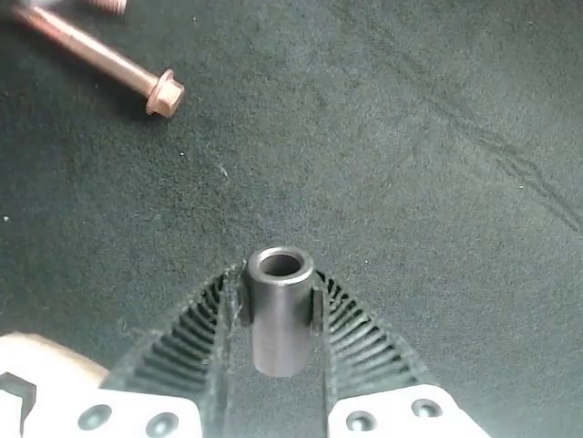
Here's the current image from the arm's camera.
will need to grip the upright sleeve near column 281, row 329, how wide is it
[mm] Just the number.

18

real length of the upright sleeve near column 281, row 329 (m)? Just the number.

0.041

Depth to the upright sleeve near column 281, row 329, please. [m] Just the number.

0.121

